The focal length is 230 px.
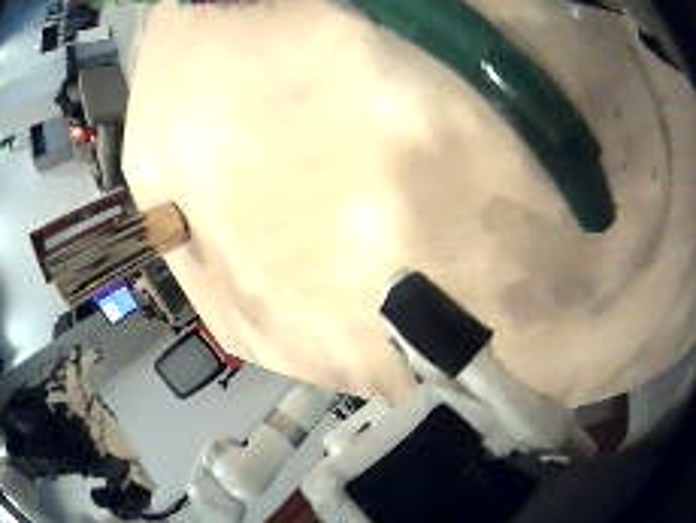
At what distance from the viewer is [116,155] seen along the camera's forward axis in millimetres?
1729

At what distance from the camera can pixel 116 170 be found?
1.906 meters

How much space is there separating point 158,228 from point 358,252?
376 millimetres

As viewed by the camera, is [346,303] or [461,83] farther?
[346,303]

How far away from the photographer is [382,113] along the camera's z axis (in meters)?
0.144

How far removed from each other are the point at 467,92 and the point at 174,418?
253.5 centimetres

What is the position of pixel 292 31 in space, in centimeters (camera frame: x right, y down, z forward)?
(-3.7, -18.7, 12.7)

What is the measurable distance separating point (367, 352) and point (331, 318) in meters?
0.064

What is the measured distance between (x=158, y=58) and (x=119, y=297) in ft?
7.022

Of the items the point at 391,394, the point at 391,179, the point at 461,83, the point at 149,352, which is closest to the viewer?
the point at 461,83

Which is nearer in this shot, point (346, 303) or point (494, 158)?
point (494, 158)

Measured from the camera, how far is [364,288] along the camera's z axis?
239mm

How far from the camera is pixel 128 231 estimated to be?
0.946ft

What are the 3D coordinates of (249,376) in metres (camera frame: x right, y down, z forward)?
(-0.947, 1.200, 2.082)

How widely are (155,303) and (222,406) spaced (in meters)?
1.167

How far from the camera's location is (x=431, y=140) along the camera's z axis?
5.53 inches

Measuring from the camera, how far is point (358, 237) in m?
0.210

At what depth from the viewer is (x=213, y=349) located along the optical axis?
172.4 centimetres

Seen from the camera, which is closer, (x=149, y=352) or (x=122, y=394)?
(x=122, y=394)

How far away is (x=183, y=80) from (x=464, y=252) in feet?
1.281

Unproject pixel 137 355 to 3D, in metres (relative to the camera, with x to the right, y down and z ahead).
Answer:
(-2.214, 1.130, 1.769)

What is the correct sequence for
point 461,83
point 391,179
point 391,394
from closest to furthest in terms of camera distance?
point 461,83, point 391,179, point 391,394

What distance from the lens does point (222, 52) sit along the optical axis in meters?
0.158
